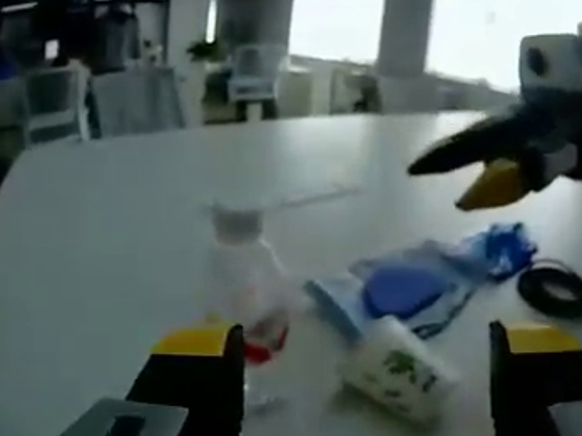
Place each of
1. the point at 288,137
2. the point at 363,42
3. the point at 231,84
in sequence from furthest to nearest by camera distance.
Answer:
the point at 363,42 → the point at 231,84 → the point at 288,137

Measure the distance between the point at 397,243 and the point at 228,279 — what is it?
0.358m

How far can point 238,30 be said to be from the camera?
17.808 ft

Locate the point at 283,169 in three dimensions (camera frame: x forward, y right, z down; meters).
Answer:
(0.771, -0.017, -0.105)

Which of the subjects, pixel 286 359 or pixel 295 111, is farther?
pixel 295 111

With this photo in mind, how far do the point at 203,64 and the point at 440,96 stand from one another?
8.554ft

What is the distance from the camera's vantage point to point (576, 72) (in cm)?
18.4

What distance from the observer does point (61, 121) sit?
196.0cm

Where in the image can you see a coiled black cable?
(559,289)

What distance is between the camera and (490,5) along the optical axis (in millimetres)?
2009

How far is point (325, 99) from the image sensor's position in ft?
11.802

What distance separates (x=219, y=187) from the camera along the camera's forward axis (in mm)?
671

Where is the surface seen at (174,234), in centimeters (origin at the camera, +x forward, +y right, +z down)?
(51.2, -17.4, 2.8)

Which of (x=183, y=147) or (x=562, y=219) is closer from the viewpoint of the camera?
(x=562, y=219)

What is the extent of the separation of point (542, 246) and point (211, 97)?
131.09 inches

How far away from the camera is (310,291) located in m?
0.371

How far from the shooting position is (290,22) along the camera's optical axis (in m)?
4.199

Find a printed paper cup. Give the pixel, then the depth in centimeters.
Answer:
(398,370), 24.1 centimeters

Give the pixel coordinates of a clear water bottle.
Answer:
(243, 291)

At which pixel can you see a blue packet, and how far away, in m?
(415, 284), 0.405 m

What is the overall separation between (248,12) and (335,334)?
587.9 centimetres
